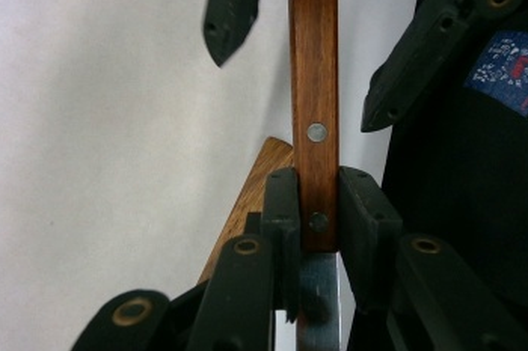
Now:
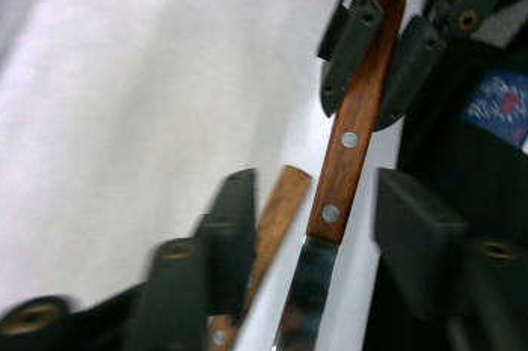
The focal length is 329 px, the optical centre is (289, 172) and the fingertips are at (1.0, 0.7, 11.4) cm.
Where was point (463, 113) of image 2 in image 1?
[467, 79]
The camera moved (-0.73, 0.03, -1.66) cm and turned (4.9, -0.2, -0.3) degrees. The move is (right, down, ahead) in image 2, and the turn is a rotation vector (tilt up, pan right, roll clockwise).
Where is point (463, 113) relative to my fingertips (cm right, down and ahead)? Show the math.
Match in image 1: (467, 79)
Lens distortion: small
Without the rotation = (467, 79) rotated by (-4.9, 0.2, 0.3) degrees = (465, 110)
Shift in y = 110 - 113 = -3 px, too small to triangulate
Depth ~ 22.4 cm
Right of the camera ~ 12.0 cm
Down from the camera ~ -4.0 cm
From the fingertips = (right, down, depth) - fingertips = (12.0, -4.0, 22.4) - (1.0, 0.7, 11.4) = (11.0, -4.7, 11.0) cm
Would closing now pinch that exact spot? no
